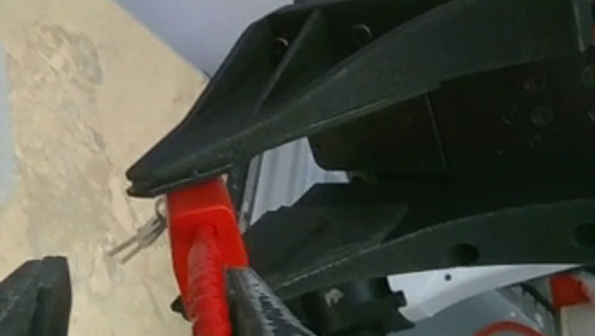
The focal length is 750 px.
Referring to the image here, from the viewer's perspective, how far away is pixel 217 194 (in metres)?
0.19

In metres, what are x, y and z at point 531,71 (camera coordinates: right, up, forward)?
(0.063, 0.026, 0.215)

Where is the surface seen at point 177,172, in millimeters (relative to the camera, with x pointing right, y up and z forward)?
(-32, -1, 197)

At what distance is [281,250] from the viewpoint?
0.23 meters

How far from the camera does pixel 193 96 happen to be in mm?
779

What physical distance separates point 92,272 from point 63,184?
3.04 inches

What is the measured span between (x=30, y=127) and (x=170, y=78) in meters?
0.20

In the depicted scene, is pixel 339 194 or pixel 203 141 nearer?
pixel 203 141

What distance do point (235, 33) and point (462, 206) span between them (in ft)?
2.04

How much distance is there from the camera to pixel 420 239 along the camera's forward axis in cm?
22.0

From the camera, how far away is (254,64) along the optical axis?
233 mm

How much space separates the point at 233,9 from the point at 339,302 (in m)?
0.36

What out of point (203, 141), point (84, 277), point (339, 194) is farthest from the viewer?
point (84, 277)

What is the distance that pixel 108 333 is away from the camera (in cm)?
56.3

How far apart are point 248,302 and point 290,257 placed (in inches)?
4.19

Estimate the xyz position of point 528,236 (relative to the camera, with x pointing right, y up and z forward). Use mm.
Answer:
(63, -19, 220)

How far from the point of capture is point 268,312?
10.9 centimetres

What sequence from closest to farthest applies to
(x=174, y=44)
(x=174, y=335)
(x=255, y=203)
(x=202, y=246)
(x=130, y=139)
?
1. (x=202, y=246)
2. (x=174, y=335)
3. (x=130, y=139)
4. (x=255, y=203)
5. (x=174, y=44)

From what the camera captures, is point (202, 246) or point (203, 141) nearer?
point (202, 246)

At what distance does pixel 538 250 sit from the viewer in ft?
0.73

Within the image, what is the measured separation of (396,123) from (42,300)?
148mm

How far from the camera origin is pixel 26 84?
0.61 metres

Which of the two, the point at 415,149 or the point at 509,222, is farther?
the point at 415,149
